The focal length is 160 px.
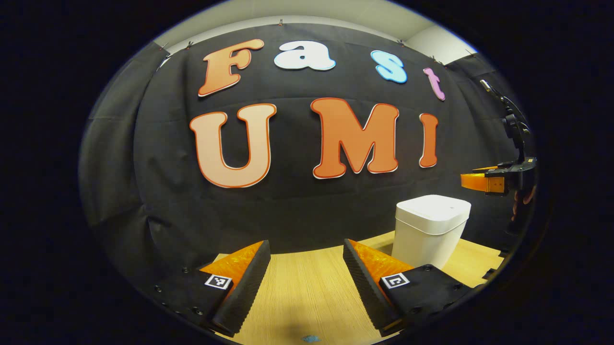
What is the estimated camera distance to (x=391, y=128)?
1.714ft

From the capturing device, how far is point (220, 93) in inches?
16.18

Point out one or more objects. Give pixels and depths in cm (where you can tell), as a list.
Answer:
- white bin (430, 230): 26.3 cm
- black back wall (297, 201): 51.4 cm
- wooden table (307, 292)

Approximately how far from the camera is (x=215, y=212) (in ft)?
1.550

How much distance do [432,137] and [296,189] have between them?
73.4 centimetres

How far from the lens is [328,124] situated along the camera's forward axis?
481 mm

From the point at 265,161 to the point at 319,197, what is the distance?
230 mm

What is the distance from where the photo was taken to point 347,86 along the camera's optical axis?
470mm

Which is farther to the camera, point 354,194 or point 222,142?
point 354,194

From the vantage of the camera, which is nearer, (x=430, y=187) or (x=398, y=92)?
(x=398, y=92)

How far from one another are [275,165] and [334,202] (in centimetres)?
25.3

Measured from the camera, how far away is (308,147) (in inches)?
19.23

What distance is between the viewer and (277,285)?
0.354 m

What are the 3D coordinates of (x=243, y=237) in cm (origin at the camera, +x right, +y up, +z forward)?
(-23.9, -26.6, 50.4)

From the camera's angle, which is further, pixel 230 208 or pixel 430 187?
pixel 430 187

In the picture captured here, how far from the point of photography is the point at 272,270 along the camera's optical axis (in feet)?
1.442

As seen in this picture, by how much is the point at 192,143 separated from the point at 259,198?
1.139ft

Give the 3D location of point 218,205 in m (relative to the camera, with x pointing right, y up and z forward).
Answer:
(-0.314, -0.120, 0.472)
